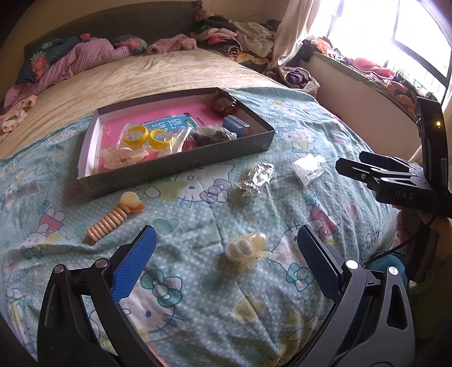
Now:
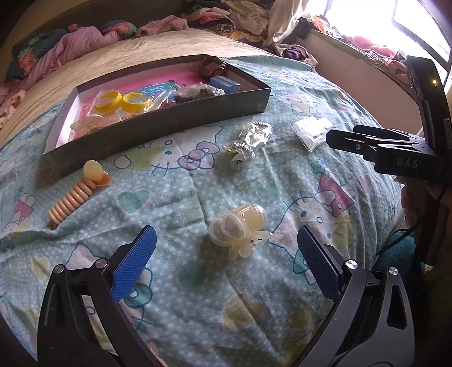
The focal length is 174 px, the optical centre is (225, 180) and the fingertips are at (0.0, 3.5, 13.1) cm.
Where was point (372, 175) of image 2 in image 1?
[358, 204]
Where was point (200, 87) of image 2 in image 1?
[216, 129]
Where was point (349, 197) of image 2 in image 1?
[334, 224]
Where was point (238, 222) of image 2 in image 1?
[248, 244]
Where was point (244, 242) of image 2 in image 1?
[251, 259]
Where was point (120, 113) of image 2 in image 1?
[145, 146]
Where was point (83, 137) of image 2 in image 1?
[119, 169]
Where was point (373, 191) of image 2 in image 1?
[357, 218]
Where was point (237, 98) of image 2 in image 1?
[247, 141]
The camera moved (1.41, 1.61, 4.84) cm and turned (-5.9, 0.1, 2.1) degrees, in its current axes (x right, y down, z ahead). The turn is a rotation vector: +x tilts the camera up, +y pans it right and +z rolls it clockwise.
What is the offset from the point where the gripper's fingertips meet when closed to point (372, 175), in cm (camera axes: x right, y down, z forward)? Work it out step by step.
Match in image 1: (358, 204)
Lens distortion: too large to triangulate
Depth by eye ≈ 19.0 cm
Right of the camera ≈ 21.8 cm
Down from the camera ≈ -0.7 cm
Offset = (right, down, depth) - fingertips = (21.8, -0.7, 19.0) - (0.0, 3.5, 13.1) = (21.8, -4.2, 5.9) cm
If I closed now, would that point be between the fingertips? no
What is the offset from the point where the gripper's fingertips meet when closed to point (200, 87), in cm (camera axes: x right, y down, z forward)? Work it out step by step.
Match in image 1: (216, 129)
Lens distortion: too large to triangulate
Depth by eye ≈ 19.6 cm
Right of the camera ≈ -3.1 cm
Down from the camera ≈ -11.6 cm
Offset = (right, down, depth) - fingertips = (-3.1, -11.6, 19.6) - (0.0, 3.5, 13.1) = (-3.1, -15.1, 6.5) cm
If I closed now, would that point be between the fingertips? no
